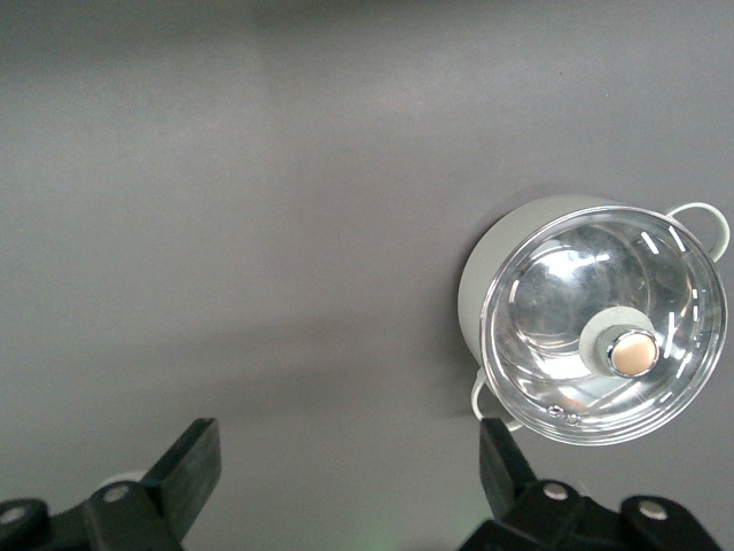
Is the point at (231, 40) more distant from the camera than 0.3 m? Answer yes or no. yes
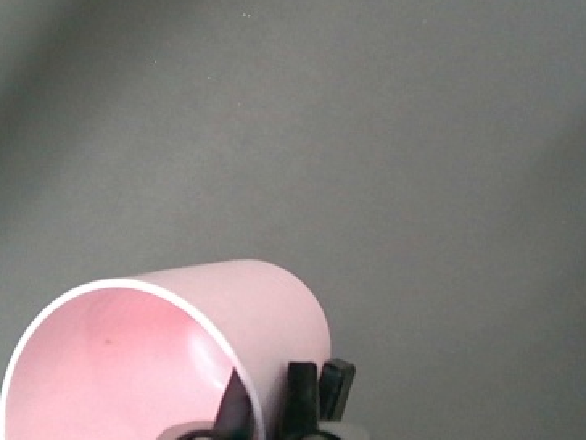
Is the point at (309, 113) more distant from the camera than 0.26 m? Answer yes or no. yes
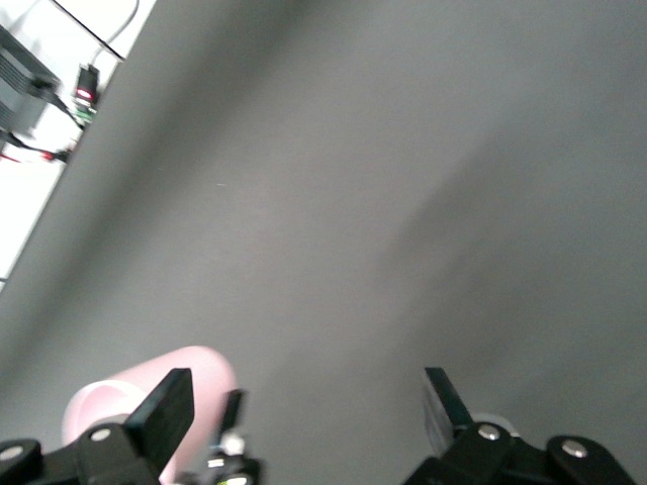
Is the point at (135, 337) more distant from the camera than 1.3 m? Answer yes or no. no
